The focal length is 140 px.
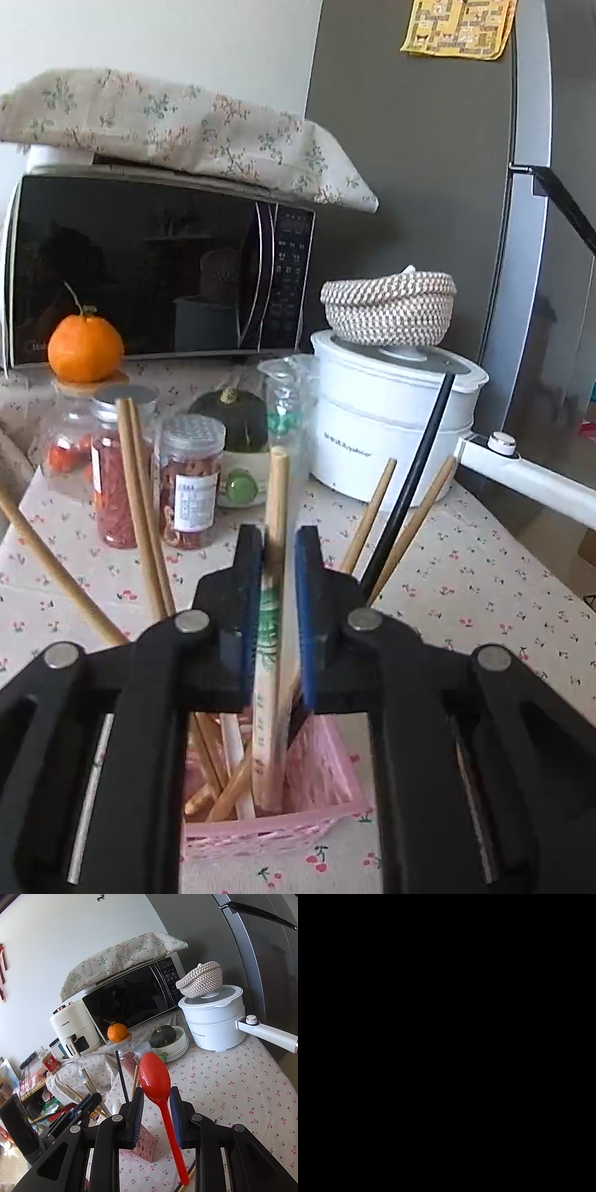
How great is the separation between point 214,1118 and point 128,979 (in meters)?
0.59

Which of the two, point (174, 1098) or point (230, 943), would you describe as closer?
point (174, 1098)

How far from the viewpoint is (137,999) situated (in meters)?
0.62

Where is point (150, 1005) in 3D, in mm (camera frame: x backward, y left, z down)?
(-640, -7, -174)

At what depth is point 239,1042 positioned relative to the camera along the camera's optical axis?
0.41 metres

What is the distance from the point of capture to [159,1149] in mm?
253

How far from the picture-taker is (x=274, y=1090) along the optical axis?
226 mm

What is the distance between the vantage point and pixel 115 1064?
70.6cm

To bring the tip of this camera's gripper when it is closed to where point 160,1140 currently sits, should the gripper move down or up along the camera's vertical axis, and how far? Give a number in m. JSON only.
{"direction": "down", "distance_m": 0.179}

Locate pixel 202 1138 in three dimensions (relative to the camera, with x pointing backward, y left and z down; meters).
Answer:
(-0.055, -0.026, 0.048)

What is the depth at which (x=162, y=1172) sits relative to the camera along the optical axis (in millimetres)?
198

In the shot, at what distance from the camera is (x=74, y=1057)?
25.52 inches

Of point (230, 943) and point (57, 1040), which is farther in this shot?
point (57, 1040)

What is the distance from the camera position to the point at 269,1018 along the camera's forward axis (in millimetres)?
411

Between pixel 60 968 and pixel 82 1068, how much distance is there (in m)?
0.70

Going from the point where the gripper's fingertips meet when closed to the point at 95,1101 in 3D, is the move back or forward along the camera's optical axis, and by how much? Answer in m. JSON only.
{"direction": "forward", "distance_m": 0.066}

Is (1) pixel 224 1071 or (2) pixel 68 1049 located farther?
(2) pixel 68 1049

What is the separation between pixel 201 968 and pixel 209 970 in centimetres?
2.6

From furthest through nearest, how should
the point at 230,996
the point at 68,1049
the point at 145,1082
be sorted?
the point at 68,1049, the point at 230,996, the point at 145,1082

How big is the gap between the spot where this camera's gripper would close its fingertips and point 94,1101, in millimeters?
120

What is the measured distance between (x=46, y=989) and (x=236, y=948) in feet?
3.66

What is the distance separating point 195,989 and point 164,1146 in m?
0.44

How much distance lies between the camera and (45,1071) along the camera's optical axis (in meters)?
0.75

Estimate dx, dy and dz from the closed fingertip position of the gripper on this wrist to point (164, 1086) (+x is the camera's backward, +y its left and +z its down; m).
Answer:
(0.006, -0.005, -0.009)

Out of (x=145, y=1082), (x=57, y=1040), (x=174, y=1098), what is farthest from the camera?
(x=57, y=1040)

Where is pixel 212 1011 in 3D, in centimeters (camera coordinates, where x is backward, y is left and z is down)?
(-36.5, -17.8, -9.2)

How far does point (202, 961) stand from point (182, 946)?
191 mm
